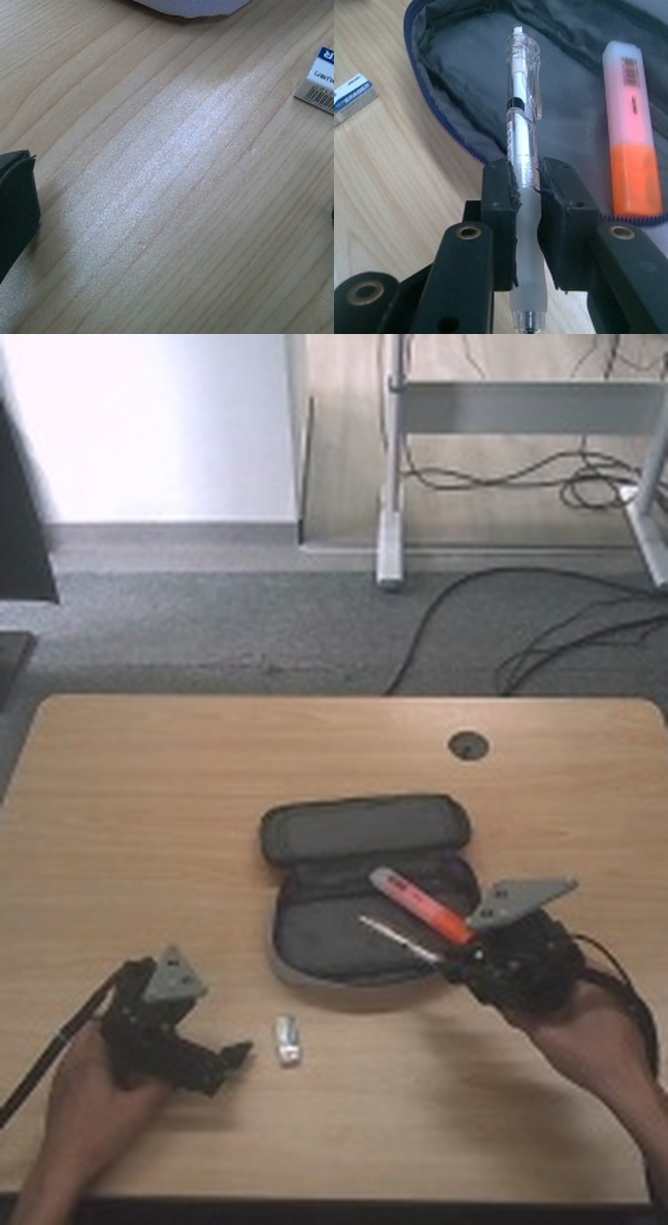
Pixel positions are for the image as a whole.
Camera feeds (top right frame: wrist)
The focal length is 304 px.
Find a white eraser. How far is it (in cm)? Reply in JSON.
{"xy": [346, 102], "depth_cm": 20.4}
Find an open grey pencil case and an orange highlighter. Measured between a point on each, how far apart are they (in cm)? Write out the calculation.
Open grey pencil case: pixel (594, 63), depth: about 21.8 cm
Orange highlighter: pixel (631, 133), depth: about 17.4 cm
Offset across the image: about 5.6 cm
Depth offset = 21.8 - 17.4 = 4.4 cm
Straight-line distance = sqrt(offset across the image^2 + depth offset^2) = sqrt(5.6^2 + 4.4^2) = 7.1 cm
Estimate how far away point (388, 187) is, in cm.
18.9
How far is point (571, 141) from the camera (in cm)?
19.1
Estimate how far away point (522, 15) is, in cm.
24.0
